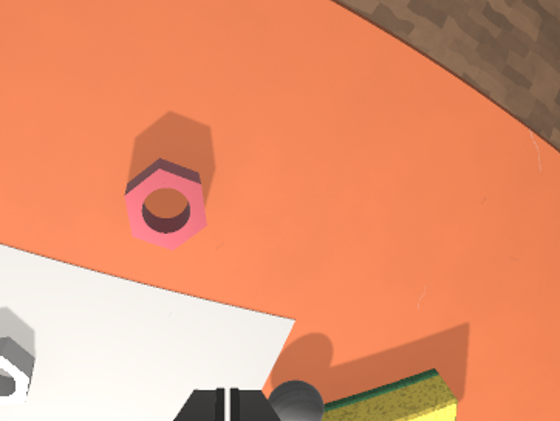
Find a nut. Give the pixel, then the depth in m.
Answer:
[166,226], 0.214 m

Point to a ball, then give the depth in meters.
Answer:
(297, 406), 0.247 meters

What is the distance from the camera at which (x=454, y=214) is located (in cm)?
25.6

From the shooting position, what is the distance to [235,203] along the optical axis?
0.747ft

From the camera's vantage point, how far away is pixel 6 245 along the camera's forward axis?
0.691ft

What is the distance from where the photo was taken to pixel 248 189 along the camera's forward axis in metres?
0.227

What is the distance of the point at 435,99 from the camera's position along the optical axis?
0.755 ft

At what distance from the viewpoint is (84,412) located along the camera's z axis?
25.3 centimetres

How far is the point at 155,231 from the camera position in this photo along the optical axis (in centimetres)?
20.6
